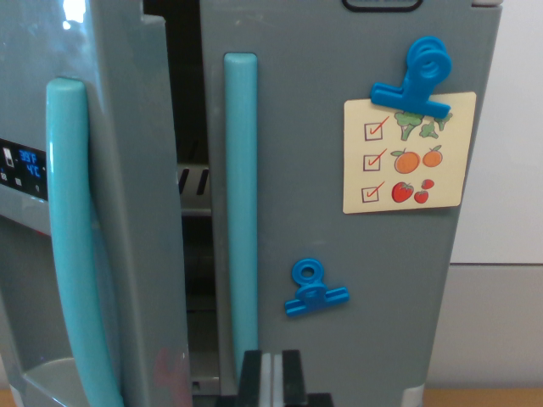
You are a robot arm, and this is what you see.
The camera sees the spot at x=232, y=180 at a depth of 30.5 centimeters.
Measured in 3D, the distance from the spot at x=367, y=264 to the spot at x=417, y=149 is 8.7 centimeters.
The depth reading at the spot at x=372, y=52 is 29.6 centimeters.
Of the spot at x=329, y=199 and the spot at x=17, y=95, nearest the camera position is the spot at x=17, y=95.
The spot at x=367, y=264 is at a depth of 35.5 centimeters.
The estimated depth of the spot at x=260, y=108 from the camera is 30.5 centimeters.
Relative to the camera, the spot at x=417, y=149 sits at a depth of 31.7 centimeters.
